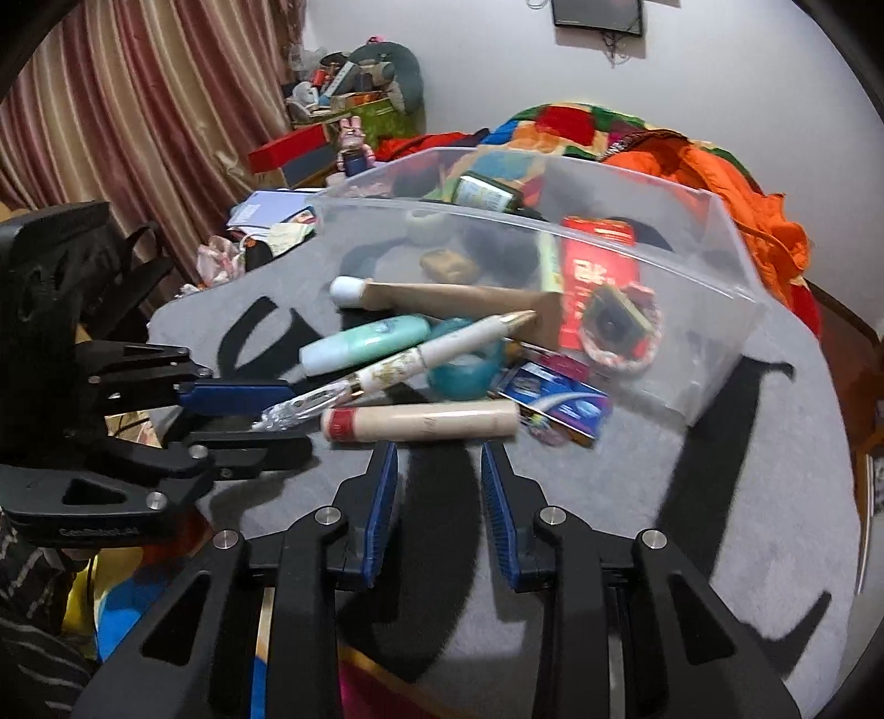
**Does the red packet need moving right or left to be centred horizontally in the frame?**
left

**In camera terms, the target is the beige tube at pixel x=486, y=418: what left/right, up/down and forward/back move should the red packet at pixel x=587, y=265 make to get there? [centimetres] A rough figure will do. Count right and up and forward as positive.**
-4, -6, 1

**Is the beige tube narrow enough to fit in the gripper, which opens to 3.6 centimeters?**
Yes

